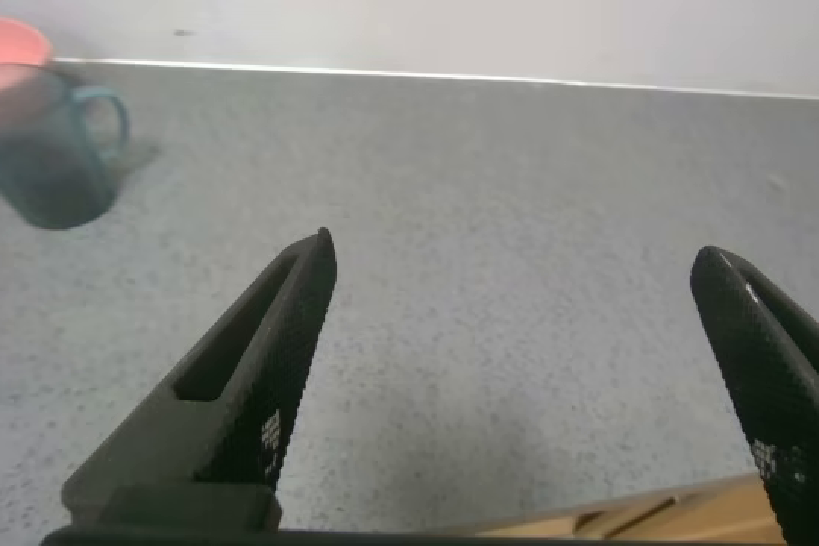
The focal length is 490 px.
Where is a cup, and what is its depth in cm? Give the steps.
Position in the image: (47, 160)
Opposite edges: (59, 76), (59, 228)
Span in pixels = 228 - 76 = 152 px
Real span ~ 12.3 cm
Distance from the camera = focal length * real span / span in pixels = 490 * 12.3 / 152 = 39.7 cm
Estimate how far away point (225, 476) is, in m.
0.070
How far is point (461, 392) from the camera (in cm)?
38.5
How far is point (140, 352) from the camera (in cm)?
36.3
